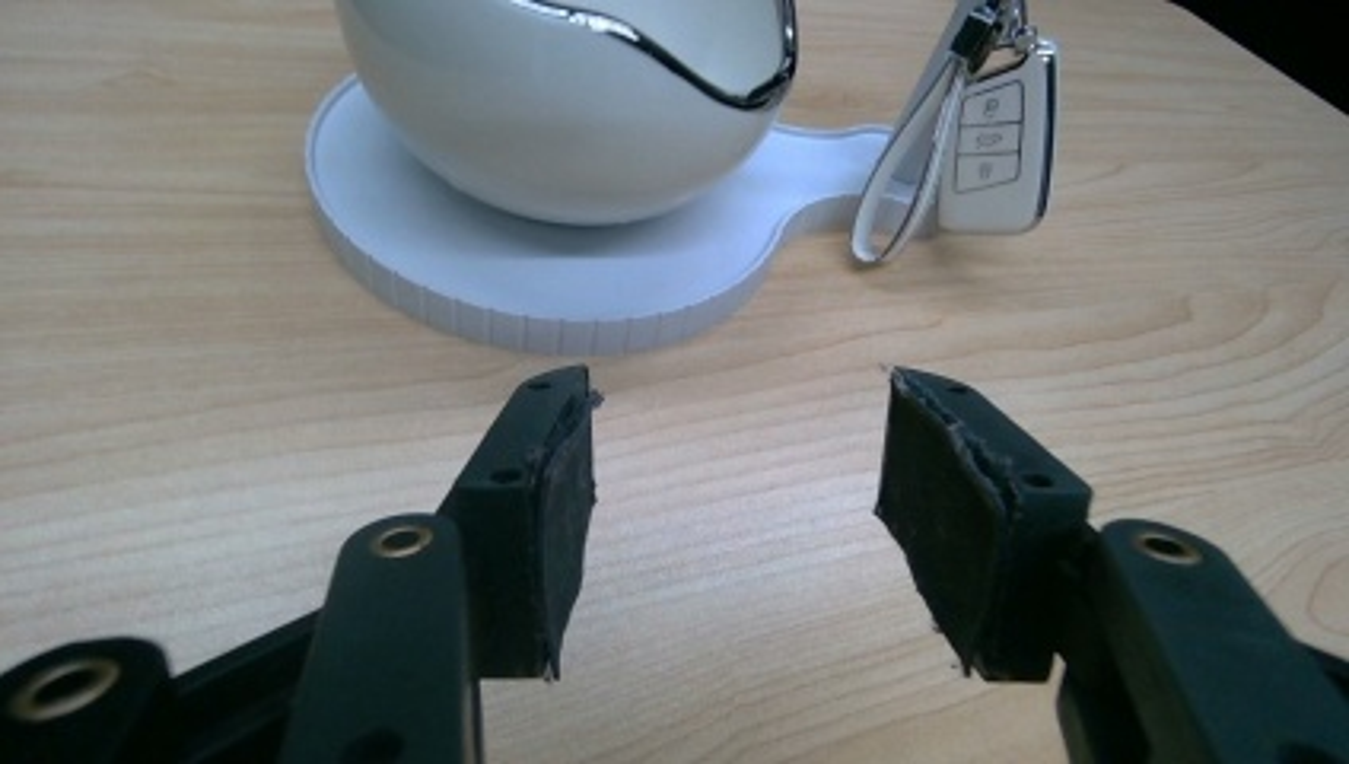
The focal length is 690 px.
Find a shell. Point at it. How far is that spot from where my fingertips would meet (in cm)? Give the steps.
Where the fingertips would meet: pixel (733, 428), depth ≈ 11.4 cm
Shell: pixel (574, 97), depth ≈ 16.4 cm
Forward = object depth - fingertip depth = 16.4 - 11.4 = 5.0 cm
Right of the fingertips ≈ -3.4 cm
Down from the fingertips ≈ -7.5 cm
Straight-line distance = sqrt(forward^2 + right^2 + down^2) = sqrt(5.0^2 + (-3.4)^2 + (-7.5)^2) = 9.6 cm
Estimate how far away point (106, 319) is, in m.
0.186
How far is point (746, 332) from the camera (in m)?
0.234
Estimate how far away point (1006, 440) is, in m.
0.081
